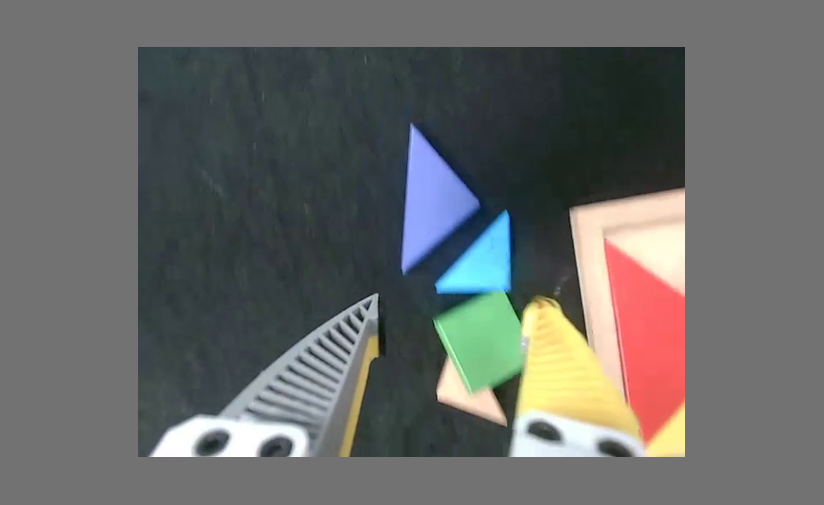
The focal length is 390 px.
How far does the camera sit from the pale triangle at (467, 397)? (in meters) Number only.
0.172
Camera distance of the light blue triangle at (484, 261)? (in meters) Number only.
0.174
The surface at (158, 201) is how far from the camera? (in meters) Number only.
0.205
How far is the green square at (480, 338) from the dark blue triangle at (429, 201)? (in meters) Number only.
0.064
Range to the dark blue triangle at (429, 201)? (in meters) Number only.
0.175
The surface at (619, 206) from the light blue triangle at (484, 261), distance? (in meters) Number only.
0.061
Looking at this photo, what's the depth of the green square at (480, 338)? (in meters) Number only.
0.165
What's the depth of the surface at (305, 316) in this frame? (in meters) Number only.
0.194
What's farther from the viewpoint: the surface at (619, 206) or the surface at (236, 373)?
surface at (236, 373)
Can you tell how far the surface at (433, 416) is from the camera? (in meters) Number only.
0.184
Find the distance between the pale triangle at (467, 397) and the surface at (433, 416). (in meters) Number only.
0.023
